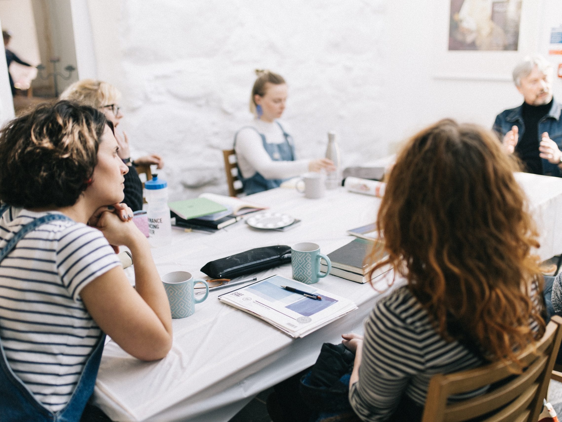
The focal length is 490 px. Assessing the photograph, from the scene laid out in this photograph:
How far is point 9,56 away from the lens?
7.65 ft

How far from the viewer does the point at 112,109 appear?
2015mm

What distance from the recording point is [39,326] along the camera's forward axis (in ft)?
2.94

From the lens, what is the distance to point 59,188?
95 centimetres

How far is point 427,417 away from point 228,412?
0.42m

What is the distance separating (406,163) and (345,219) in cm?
105

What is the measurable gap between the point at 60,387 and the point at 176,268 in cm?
57

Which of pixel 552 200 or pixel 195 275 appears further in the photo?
pixel 552 200

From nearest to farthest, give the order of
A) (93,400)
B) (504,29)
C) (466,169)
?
(466,169) < (93,400) < (504,29)

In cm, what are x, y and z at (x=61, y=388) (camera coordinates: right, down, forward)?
(-41, 33, 91)

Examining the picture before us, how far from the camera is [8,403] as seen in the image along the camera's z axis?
34.6 inches

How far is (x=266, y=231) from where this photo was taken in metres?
1.74

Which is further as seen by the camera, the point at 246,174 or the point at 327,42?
the point at 327,42

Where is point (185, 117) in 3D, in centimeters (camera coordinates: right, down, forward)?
(-58, -57, 296)

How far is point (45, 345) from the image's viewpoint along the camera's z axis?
897 millimetres

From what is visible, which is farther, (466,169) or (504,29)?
(504,29)

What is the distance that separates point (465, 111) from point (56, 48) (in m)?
2.99

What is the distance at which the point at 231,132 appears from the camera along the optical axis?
126 inches

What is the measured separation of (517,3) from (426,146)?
11.0 feet

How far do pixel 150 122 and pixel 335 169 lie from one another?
1.18 metres

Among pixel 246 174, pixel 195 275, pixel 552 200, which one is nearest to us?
pixel 195 275

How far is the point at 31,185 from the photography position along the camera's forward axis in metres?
0.94

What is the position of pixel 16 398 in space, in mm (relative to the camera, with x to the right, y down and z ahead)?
(-476, 336, 875)
